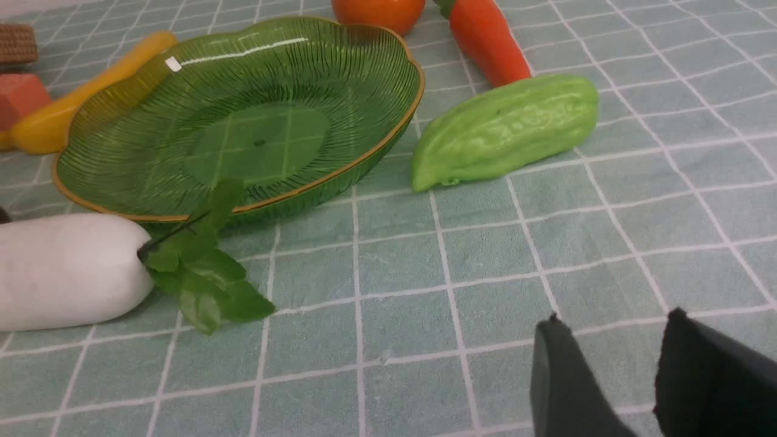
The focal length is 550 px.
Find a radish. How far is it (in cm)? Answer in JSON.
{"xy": [66, 270], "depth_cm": 26.2}
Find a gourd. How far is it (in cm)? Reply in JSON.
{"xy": [506, 127], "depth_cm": 30.9}
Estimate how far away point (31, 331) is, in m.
0.30
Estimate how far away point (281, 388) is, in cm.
25.2
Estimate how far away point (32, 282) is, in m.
0.27
